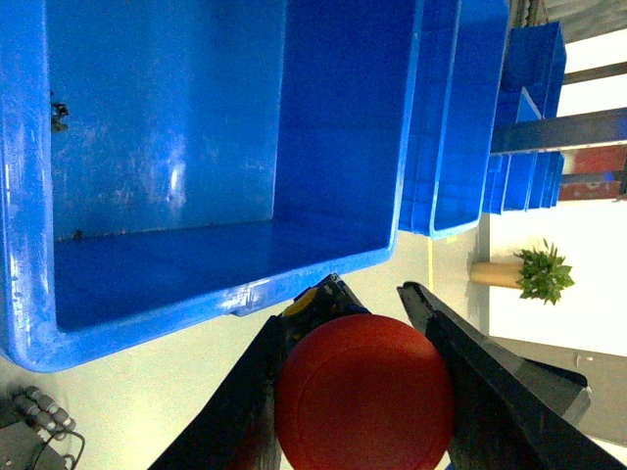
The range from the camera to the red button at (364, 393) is 0.074 m.
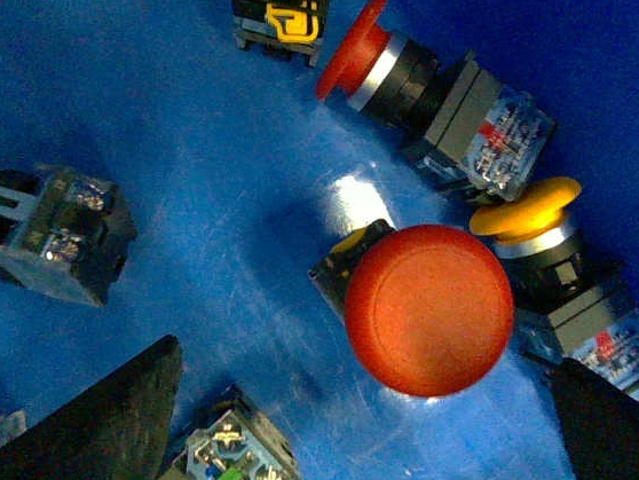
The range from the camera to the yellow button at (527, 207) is 0.142 m.
